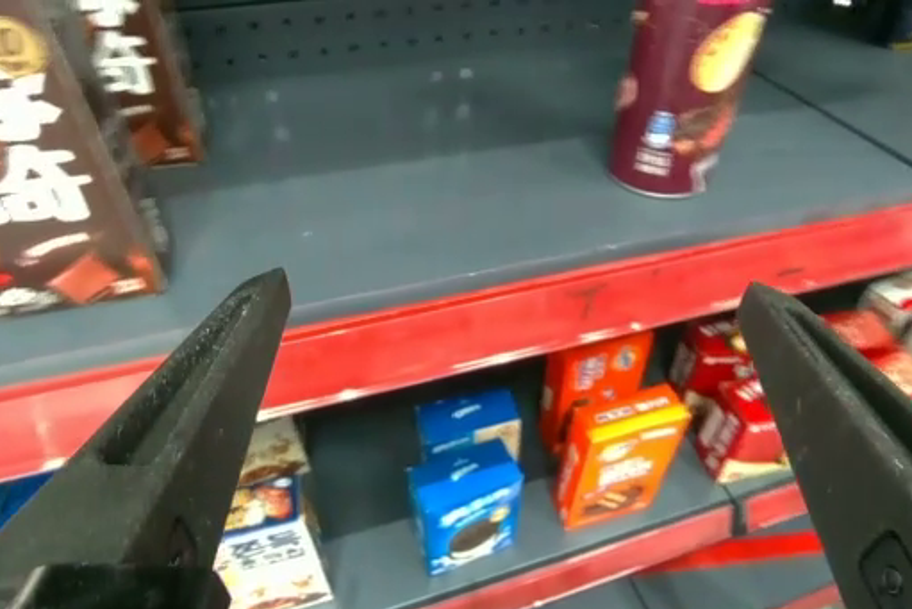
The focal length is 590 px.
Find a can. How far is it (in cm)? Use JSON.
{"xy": [695, 34], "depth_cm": 29.5}
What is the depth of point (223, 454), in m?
0.094
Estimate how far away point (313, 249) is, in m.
0.313
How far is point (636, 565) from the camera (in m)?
0.657
